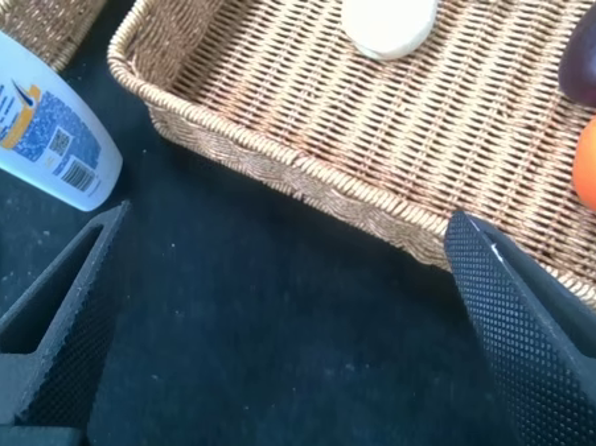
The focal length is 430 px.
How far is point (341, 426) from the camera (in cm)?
24.4
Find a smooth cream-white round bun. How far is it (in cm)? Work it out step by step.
Position in the image: (389, 25)
Edges: (344, 30), (431, 30)
Apparent size = 431 - 344 = 87 px
Real size ≈ 5.3 cm
Depth = focal length · real size / apparent size = 430 · 5.3 / 87 = 26.2 cm
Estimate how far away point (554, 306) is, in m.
0.09
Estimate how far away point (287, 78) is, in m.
0.30
